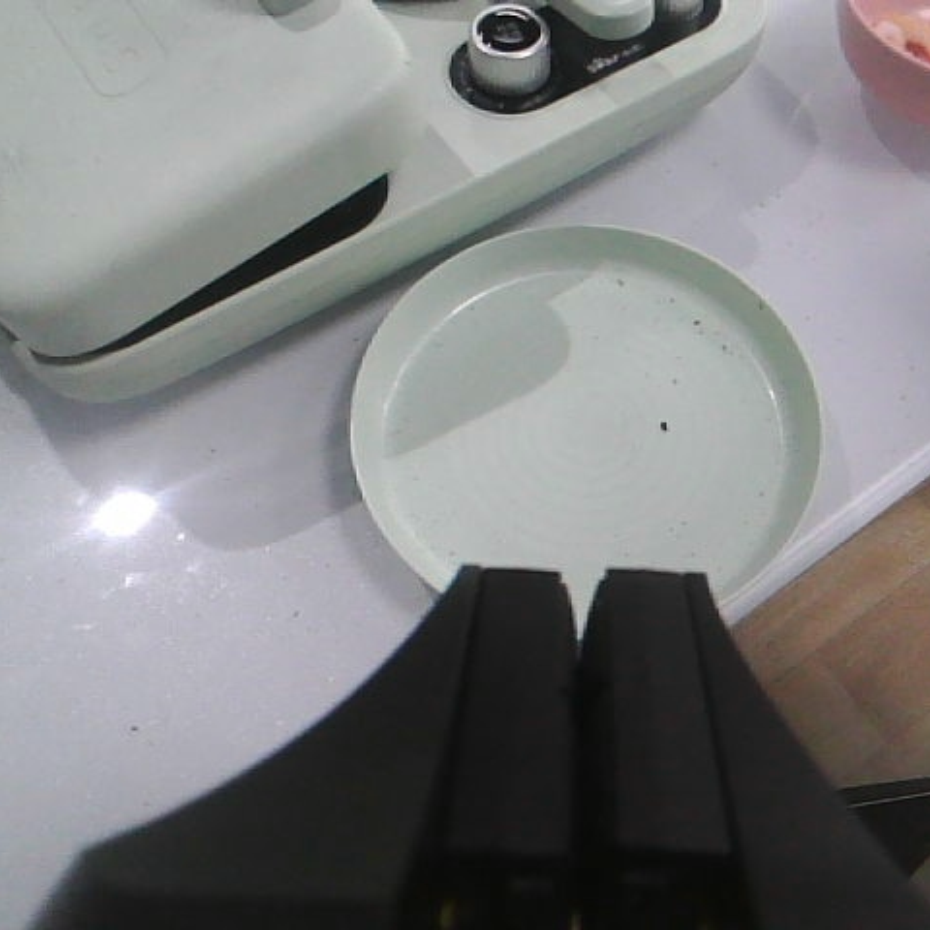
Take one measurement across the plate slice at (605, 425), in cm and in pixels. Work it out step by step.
True size ≈ 18.4 cm
Edges: (360, 372), (816, 472)
Size in the image = sqrt((816 - 360)^2 + (472 - 372)^2) = 467 px
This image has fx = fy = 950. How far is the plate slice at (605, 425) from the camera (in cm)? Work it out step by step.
Distance = focal length * true size / size in the image = 950 * 18.4 / 467 = 37.4 cm
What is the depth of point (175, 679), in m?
0.34
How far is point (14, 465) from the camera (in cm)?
37.2
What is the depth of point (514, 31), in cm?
38.5
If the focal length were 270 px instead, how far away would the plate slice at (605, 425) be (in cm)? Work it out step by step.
Distance = focal length * true size / size in the image = 270 * 18.4 / 467 = 10.6 cm
